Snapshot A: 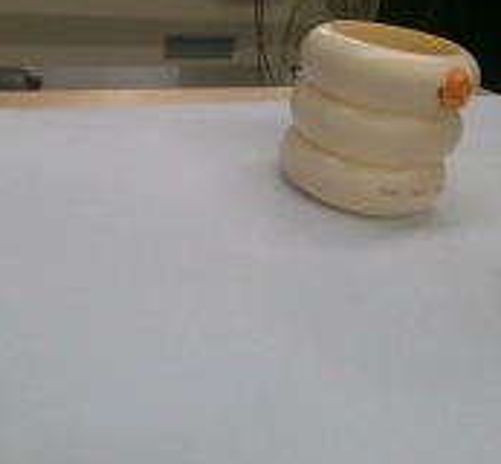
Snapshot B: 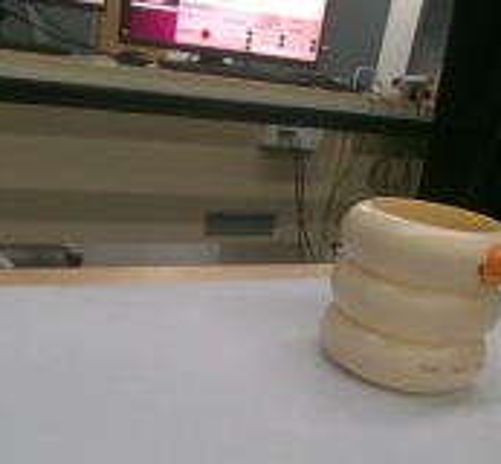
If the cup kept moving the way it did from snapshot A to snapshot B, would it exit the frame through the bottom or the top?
The bottom.
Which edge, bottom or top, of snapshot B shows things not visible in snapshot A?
Top.
